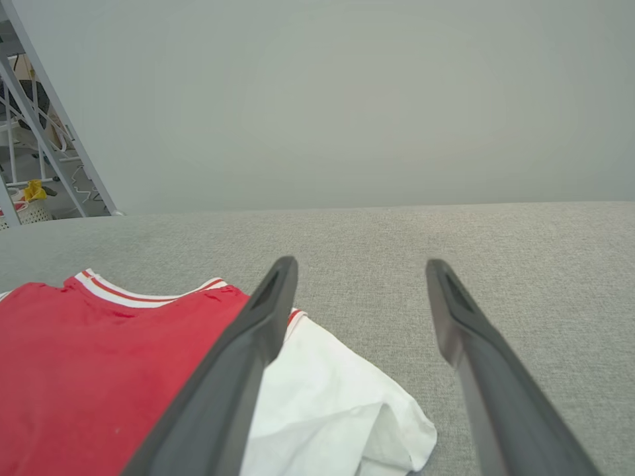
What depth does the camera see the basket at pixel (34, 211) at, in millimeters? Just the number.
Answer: 1393
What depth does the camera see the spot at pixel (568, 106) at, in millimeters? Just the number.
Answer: 459
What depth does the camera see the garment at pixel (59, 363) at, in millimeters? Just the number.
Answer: 250
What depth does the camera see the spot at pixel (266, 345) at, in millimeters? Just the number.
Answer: 83
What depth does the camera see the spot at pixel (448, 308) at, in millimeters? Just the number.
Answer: 83
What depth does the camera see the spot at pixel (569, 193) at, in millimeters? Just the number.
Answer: 528
